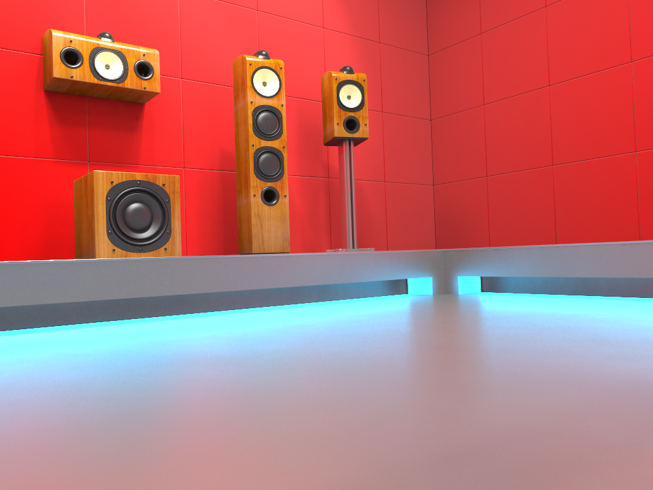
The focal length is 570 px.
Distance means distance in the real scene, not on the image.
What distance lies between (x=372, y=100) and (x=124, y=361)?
306 cm

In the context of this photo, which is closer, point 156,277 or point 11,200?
point 156,277

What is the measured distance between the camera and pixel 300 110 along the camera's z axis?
11.9 feet

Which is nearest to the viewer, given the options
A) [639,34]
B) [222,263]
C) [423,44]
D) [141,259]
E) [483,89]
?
[141,259]

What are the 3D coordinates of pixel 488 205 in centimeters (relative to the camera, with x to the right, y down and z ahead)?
(112, -27, 391)

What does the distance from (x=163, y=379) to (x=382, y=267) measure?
192cm

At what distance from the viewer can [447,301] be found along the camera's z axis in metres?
2.69

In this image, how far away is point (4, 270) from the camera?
191 cm

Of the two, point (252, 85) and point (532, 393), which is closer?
point (532, 393)

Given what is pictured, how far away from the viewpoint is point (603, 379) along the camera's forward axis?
0.98 meters

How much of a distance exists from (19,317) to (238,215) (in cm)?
119

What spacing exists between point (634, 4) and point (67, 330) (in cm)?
327

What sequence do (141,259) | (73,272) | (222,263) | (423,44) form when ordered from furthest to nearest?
1. (423,44)
2. (222,263)
3. (141,259)
4. (73,272)

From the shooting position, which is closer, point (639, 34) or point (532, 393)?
point (532, 393)

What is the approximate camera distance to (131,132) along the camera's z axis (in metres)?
2.97

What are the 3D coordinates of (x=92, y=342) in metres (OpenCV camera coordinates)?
(-0.70, 0.29, 1.69)

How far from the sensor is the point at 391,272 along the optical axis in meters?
2.96

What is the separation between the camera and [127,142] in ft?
9.70

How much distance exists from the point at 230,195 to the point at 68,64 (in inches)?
42.8

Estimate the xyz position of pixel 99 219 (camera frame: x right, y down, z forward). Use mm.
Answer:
(-912, -101, 2268)

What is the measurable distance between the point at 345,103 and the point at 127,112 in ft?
3.85

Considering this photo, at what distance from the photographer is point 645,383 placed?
3.10 ft

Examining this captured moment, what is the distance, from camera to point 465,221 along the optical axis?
13.4ft
